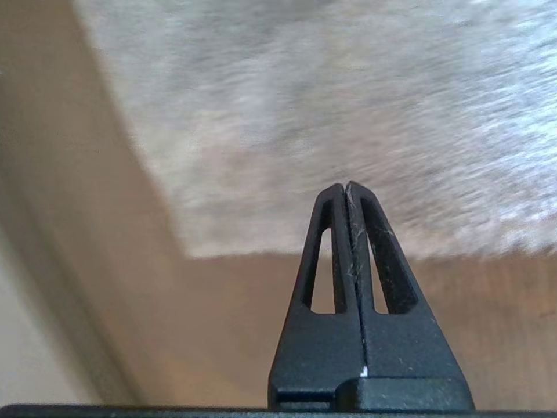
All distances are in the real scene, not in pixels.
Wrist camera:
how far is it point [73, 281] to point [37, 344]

10.3 centimetres

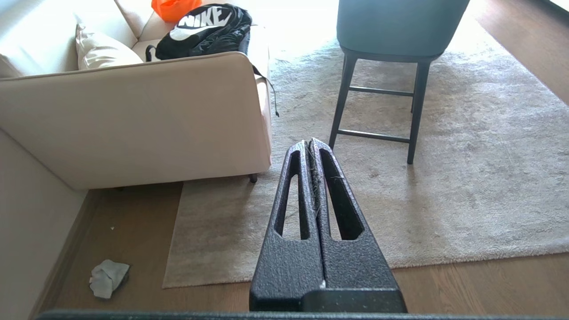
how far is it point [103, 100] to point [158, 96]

16.4 centimetres

